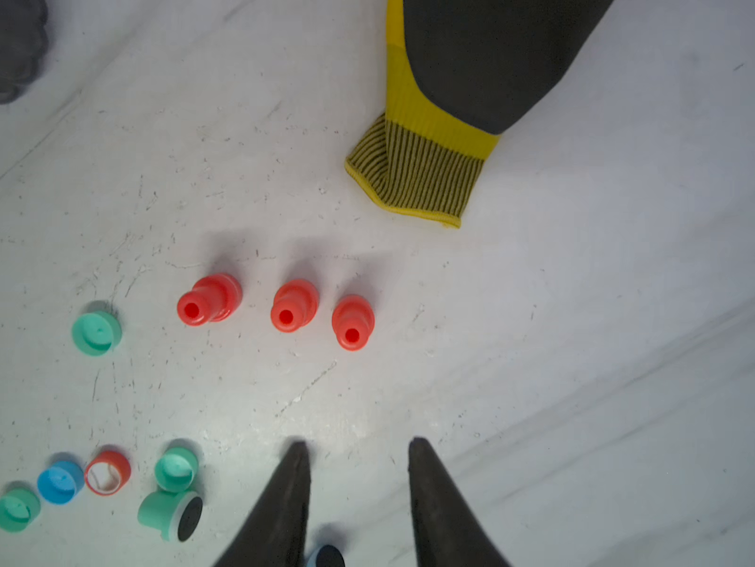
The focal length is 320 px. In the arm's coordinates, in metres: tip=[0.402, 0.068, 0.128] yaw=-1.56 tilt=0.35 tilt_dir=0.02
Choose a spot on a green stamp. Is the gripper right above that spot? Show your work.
Green stamp: at (170, 516)
Going straight down, the gripper lands at: (359, 338)
Offset right in the picture ≈ -0.119 m
Offset up in the picture ≈ -0.104 m
Picture right, in the arm's axes = (cos(yaw), sin(yaw)) = (cos(-1.56), sin(-1.56)) = (0.011, -1.000)
Picture up, in the arm's axes = (-sin(yaw), cos(yaw)) = (1.000, 0.011)
Move = offset right × picture right + offset up × picture up = -0.119 × (0.011, -1.000) + (-0.104) × (1.000, 0.011) = (-0.105, 0.118) m
Target = tip + move = (0.402, 0.068) + (-0.105, 0.118) = (0.297, 0.186) m
Length of the move = √((-0.105)² + 0.118²) = 0.158 m
Lined up (within 0.02 m)? 0.158 ≥ 0.02, so no
